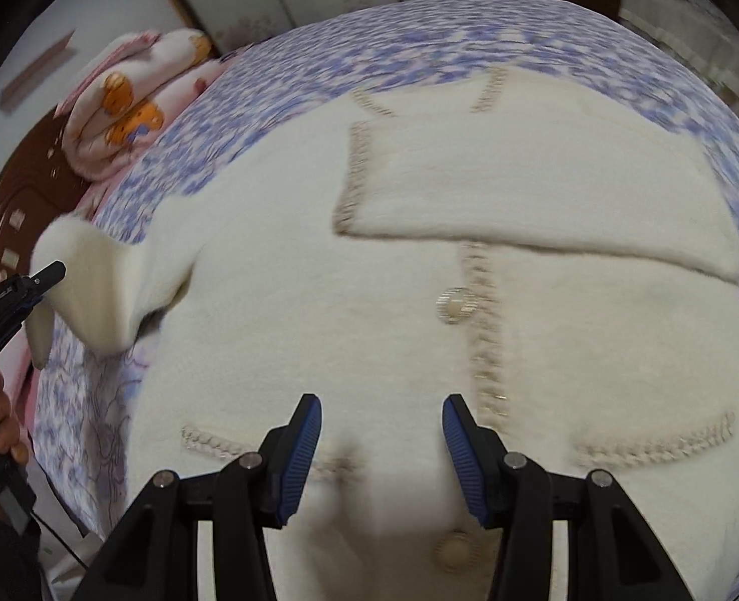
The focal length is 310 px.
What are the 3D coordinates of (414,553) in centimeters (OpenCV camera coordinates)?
(2.2, 12.8, 11.6)

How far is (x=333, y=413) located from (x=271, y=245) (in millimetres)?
148

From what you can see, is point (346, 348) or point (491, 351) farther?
point (346, 348)

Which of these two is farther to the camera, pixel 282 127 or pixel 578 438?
pixel 282 127

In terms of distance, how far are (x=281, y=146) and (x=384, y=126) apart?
129 mm

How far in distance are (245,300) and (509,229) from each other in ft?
0.66

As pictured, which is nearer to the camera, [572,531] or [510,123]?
[572,531]

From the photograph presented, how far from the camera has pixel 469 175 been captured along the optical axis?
0.22 metres

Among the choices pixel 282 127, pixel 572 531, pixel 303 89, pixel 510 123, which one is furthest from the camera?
pixel 303 89

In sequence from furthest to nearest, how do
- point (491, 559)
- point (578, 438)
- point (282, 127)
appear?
point (282, 127)
point (578, 438)
point (491, 559)

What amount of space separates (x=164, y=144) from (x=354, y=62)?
1.625ft

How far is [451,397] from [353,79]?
1.620 ft

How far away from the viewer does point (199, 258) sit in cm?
26.7

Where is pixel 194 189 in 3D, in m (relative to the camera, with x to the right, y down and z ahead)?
(-0.258, -0.167, 0.380)

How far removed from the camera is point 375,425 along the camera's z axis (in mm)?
157

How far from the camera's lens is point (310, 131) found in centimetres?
31.9

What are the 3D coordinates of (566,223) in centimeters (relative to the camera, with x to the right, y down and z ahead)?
(13.6, -5.6, 17.8)

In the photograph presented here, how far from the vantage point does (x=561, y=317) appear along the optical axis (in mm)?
153

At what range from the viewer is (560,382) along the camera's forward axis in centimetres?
13.6

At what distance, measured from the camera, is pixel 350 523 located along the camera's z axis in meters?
0.14

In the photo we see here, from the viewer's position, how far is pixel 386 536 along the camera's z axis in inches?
4.94

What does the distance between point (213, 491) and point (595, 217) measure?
0.26 m

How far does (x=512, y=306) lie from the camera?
6.50 inches
